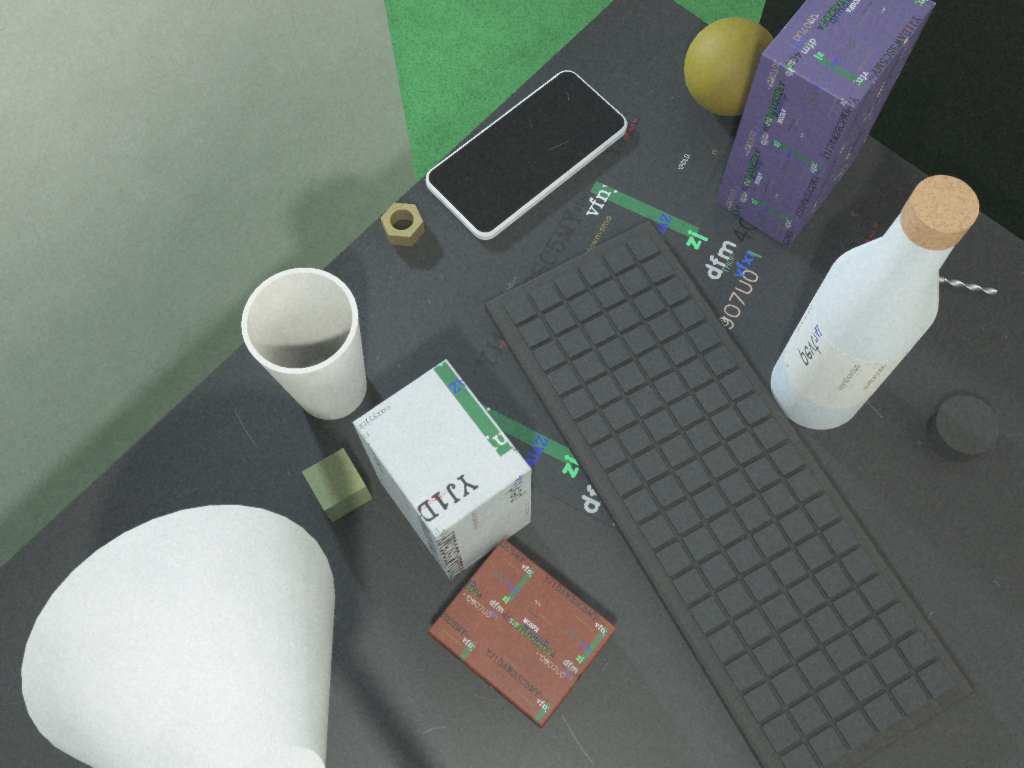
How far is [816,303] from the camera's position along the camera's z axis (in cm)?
59.0

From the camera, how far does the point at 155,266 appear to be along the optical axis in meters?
1.186

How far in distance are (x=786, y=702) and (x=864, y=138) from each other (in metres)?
0.378

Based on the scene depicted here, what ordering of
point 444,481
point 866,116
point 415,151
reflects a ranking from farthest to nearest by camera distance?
1. point 415,151
2. point 866,116
3. point 444,481

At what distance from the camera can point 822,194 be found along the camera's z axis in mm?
715

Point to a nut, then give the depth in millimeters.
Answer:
[398,215], 743 millimeters

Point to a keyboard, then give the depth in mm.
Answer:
(726, 509), 656 mm

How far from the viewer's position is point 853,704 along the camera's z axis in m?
0.611

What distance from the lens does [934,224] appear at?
1.575 feet

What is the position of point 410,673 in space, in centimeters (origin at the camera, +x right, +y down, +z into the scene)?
(-6.1, 17.3, 63.7)

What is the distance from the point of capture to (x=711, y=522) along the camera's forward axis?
0.650m

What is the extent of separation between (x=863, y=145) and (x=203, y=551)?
0.568m

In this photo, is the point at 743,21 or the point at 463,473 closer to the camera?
the point at 463,473

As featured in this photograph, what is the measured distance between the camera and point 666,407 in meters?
0.680

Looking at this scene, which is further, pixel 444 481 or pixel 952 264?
pixel 952 264

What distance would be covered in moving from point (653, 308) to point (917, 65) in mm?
537

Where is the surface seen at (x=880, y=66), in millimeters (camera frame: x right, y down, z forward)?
(206, -177, 596)

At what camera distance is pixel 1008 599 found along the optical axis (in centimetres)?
64.8

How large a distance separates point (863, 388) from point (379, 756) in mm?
354
